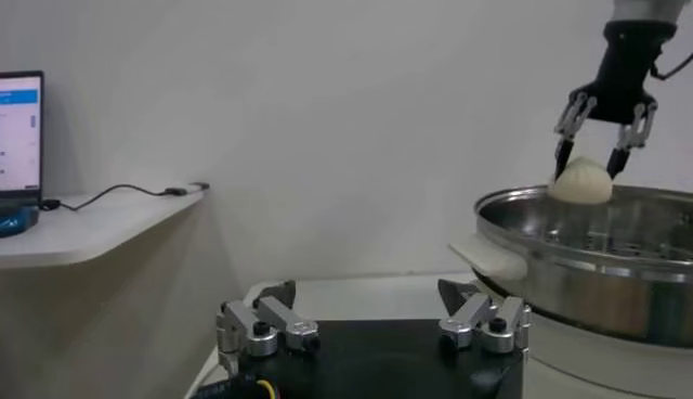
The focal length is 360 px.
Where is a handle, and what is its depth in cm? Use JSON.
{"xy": [494, 260], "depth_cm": 35.1}
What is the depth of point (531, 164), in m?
0.700
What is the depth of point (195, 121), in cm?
70.0
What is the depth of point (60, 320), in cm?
82.2
